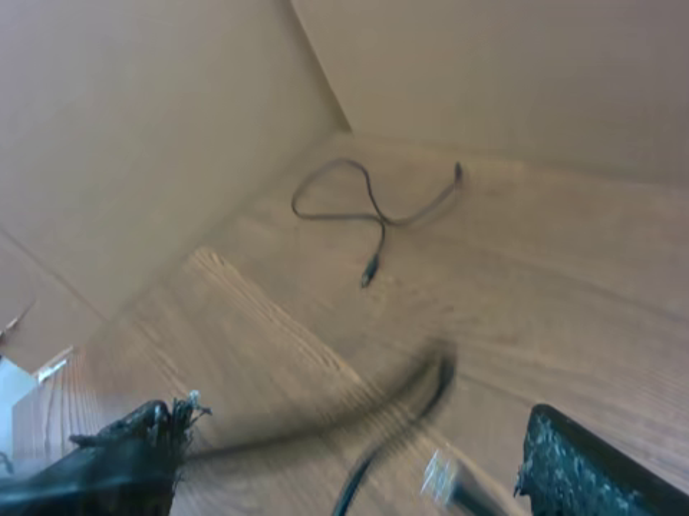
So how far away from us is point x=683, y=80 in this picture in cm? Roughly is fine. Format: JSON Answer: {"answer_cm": 42}
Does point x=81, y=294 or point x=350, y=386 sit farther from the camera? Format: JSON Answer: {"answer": "point x=81, y=294"}
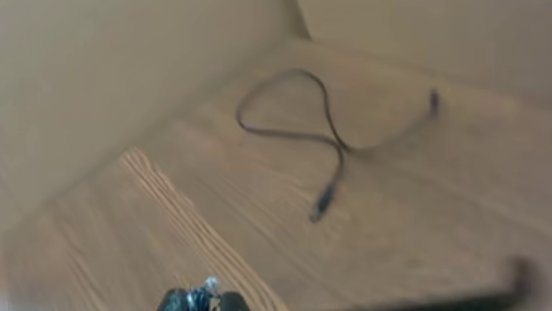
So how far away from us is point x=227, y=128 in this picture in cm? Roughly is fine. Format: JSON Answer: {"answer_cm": 86}
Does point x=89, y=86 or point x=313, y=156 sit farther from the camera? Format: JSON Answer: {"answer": "point x=89, y=86"}
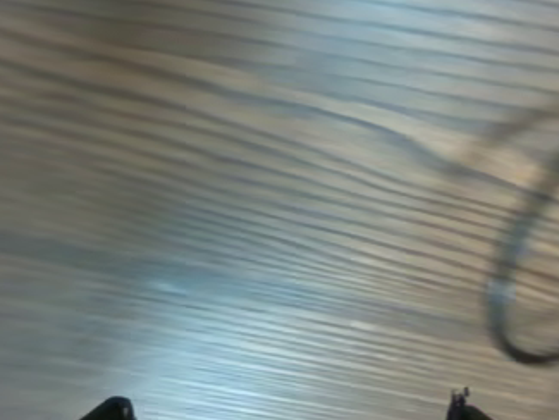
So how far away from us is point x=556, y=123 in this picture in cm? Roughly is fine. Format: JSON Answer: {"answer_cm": 20}
